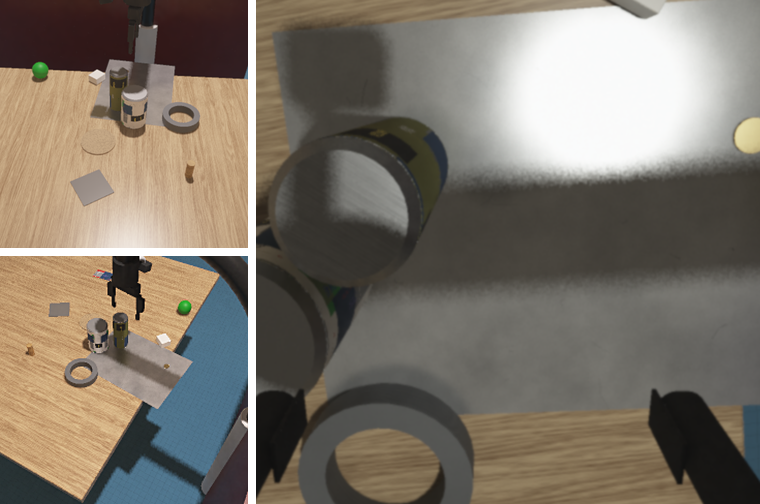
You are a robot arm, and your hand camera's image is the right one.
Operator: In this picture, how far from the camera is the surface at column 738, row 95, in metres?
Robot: ~0.305 metres.
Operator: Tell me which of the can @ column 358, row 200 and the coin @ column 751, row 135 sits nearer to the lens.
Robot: The can.
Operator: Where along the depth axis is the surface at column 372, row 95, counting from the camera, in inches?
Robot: ~11.7 inches.
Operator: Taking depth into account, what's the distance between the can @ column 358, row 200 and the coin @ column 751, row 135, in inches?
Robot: ~9.0 inches.
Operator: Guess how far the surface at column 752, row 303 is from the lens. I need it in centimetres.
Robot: ~34.0 centimetres.
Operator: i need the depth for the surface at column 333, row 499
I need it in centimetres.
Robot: ~34.7 centimetres.
